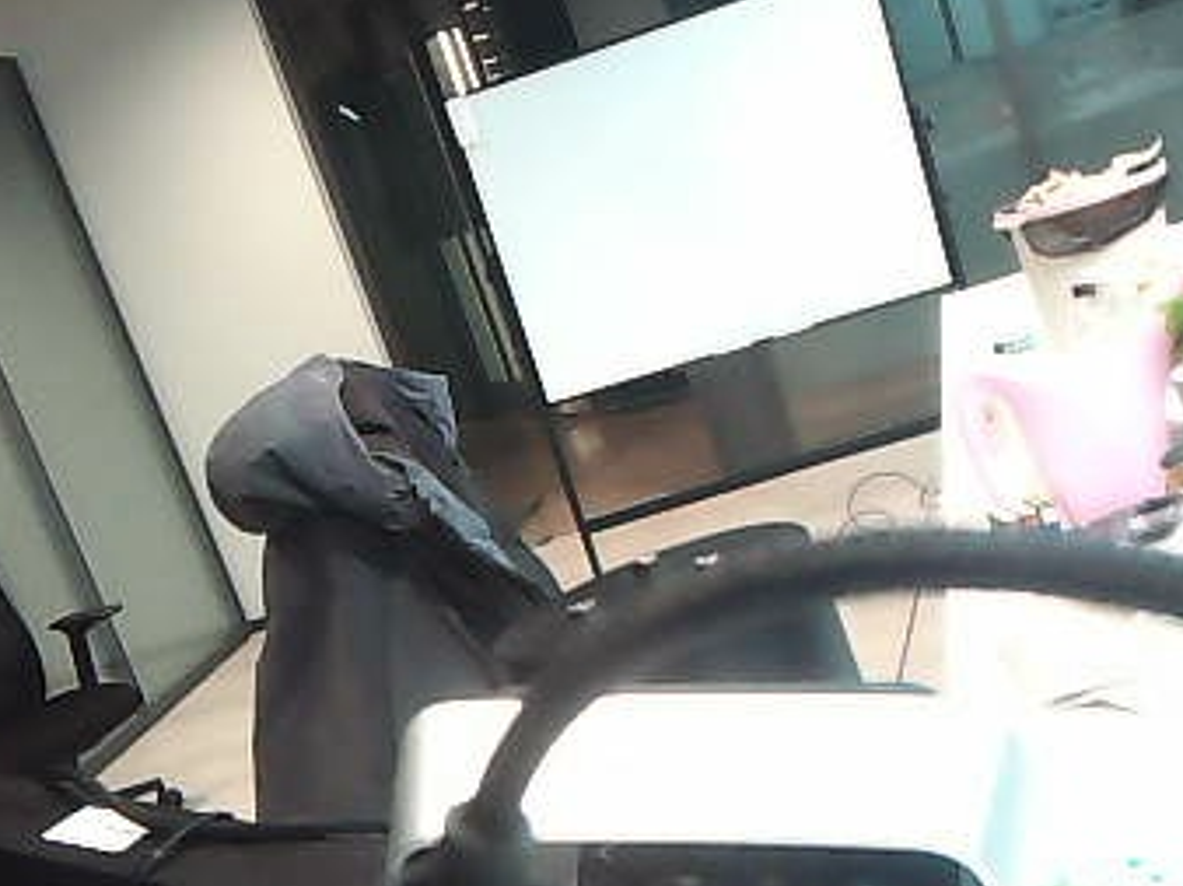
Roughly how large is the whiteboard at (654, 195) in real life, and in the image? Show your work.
True size ≈ 117.6 cm
Edge pixels: (499, 241), (908, 121)
Apparent size = √((908 - 499)² + (241 - 121)²) = 426 px
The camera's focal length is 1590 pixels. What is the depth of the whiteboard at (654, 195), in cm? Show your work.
Depth = focal length · true size / apparent size = 1590 · 117.6 / 426 = 438.9 cm
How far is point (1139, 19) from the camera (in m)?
5.110
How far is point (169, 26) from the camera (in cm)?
555.6
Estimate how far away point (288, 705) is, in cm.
174.6
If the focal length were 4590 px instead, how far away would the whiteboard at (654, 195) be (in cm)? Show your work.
Depth = focal length · true size / apparent size = 4590 · 117.6 / 426 = 1267.1 cm
